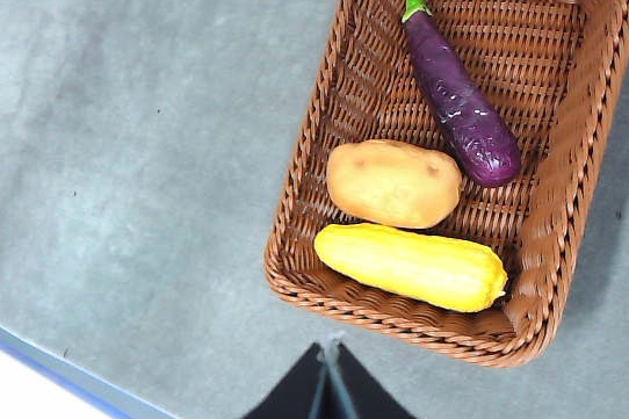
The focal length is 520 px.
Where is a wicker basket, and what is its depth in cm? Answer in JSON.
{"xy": [303, 197], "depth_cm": 37.4}
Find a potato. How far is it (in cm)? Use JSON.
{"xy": [393, 183], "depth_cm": 33.3}
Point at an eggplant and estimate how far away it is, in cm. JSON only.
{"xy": [461, 98], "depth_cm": 34.4}
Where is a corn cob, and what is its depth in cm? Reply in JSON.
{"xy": [412, 267], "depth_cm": 33.7}
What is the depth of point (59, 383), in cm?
49.4
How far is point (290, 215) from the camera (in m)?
0.366
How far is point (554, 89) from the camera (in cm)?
36.8
